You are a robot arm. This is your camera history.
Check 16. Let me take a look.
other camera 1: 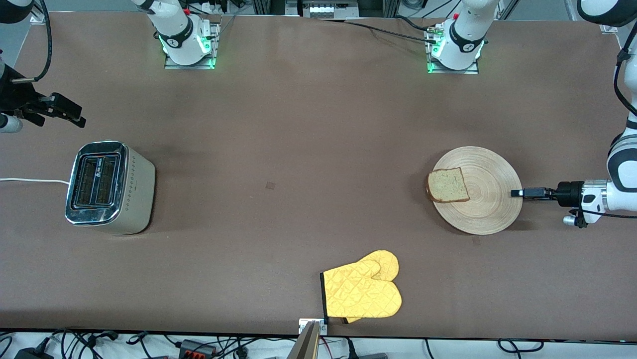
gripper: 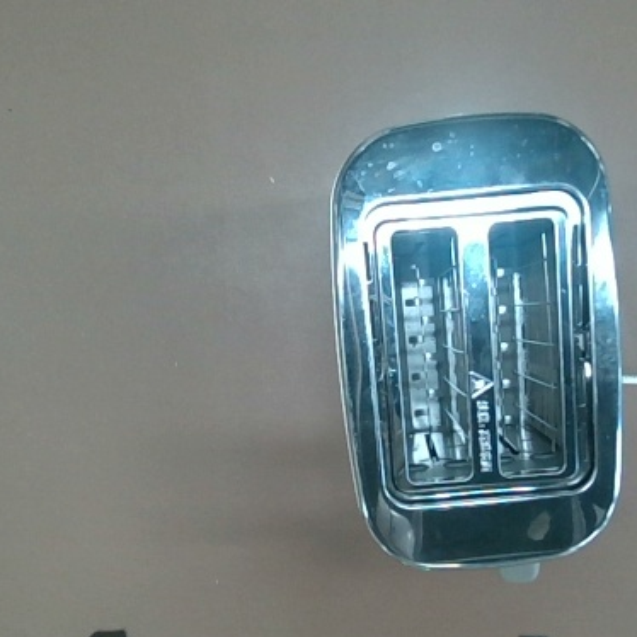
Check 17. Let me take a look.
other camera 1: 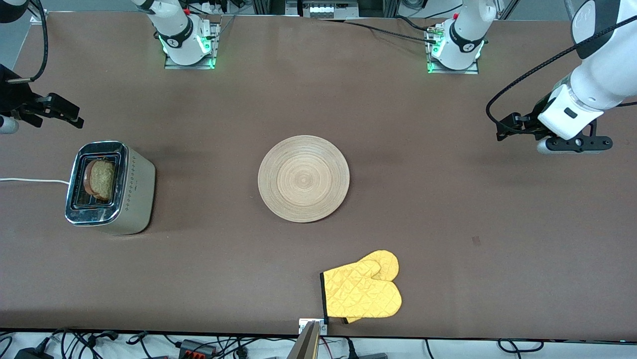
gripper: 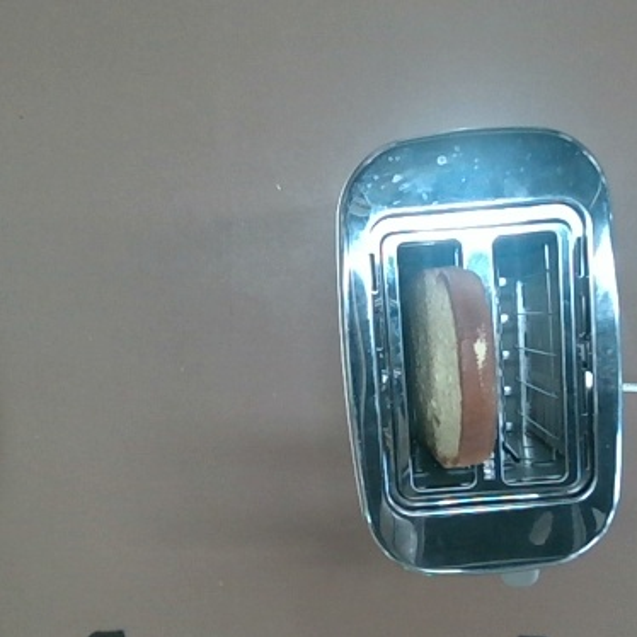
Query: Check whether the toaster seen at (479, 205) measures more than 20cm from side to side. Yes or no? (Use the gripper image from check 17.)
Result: No.
